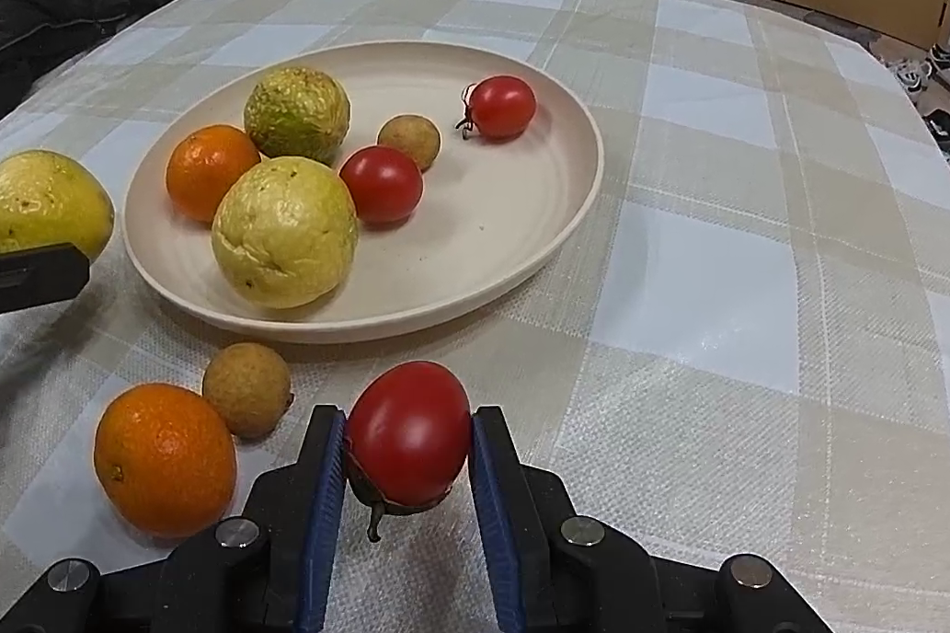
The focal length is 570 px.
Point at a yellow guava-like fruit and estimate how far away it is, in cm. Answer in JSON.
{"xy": [285, 232], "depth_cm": 16.5}
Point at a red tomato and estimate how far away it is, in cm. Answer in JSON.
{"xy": [409, 430], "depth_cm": 11.0}
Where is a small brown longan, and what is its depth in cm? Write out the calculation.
Location: (248, 391)
Edge pixels: (222, 349), (278, 424)
Apparent size = √((278 − 222)² + (424 − 349)²) = 94 px
Actual size ≈ 2.7 cm
Distance from the camera = focal length × actual size / apparent size = 570 × 2.7 / 94 = 16.4 cm
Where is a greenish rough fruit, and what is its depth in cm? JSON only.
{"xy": [297, 115], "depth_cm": 22.1}
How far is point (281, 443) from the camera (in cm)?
16.5
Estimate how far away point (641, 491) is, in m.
0.14
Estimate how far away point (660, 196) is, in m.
0.22
